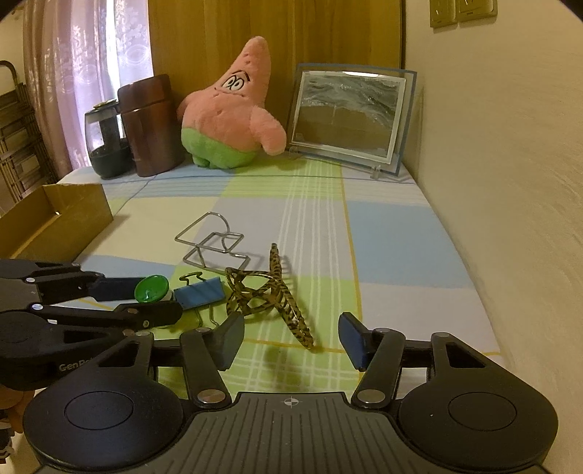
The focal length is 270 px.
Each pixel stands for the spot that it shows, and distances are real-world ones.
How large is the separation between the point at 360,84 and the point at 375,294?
0.340 metres

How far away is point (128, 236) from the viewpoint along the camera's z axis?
306 millimetres

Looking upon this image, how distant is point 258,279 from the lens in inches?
9.29

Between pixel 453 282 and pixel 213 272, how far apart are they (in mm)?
227

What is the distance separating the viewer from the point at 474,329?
0.590 ft

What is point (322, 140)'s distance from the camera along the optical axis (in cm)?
44.0

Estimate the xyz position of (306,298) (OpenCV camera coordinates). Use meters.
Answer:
(0.013, 0.038, 0.221)

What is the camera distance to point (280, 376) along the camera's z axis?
0.548 ft

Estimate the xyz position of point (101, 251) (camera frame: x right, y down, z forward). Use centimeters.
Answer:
(-24.1, -0.1, 28.6)

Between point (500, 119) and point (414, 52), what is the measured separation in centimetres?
28.5

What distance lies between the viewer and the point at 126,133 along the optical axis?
43.5 centimetres

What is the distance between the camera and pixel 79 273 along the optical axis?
0.162 meters

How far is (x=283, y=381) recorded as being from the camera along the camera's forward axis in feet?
0.538

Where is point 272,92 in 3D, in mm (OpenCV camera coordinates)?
(-34, -304, 456)

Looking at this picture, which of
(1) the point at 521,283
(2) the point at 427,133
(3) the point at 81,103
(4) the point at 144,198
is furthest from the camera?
(3) the point at 81,103

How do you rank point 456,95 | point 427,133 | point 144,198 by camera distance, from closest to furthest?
point 456,95 → point 427,133 → point 144,198

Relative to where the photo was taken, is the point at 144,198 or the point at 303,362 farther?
the point at 144,198

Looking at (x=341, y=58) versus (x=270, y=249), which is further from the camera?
(x=341, y=58)

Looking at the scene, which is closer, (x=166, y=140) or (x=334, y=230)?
(x=334, y=230)

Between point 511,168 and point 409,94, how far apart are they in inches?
9.37

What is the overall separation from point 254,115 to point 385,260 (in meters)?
0.300

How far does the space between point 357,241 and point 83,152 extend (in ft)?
6.526

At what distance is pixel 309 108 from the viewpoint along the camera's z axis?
429 millimetres
